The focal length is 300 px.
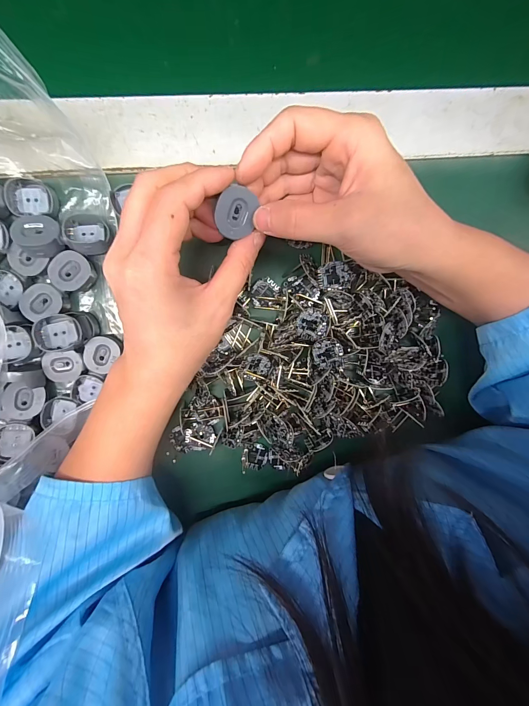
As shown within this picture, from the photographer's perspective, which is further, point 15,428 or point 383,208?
point 15,428

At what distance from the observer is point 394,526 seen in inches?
7.36

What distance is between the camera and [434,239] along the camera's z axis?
16.6 cm

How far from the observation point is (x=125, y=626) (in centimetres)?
16.0

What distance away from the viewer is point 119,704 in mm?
138

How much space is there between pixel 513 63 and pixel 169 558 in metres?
0.57

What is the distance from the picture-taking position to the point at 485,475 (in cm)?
20.3

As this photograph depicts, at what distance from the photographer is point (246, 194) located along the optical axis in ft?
0.55

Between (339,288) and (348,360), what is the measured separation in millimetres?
64

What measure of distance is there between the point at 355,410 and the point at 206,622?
0.17 metres

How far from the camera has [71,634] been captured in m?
0.16

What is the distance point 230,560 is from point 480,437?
0.653ft

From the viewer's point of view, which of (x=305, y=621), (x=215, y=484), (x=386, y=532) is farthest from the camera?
(x=215, y=484)

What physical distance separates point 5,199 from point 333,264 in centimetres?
22.9

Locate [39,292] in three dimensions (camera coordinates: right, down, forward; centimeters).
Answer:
(-15.9, -4.3, 21.1)

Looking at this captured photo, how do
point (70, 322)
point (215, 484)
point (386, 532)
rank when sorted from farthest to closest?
point (215, 484) > point (70, 322) > point (386, 532)

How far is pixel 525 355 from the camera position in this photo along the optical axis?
20.7 centimetres

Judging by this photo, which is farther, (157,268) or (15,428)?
(15,428)

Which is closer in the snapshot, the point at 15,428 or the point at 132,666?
the point at 132,666

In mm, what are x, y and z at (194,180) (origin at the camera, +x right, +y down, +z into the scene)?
(-34, -85, 147)

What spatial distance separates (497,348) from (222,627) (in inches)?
9.87

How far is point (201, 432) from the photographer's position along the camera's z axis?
9.63 inches

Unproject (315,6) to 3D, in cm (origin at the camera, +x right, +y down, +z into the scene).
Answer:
(7.5, -51.5, 44.4)
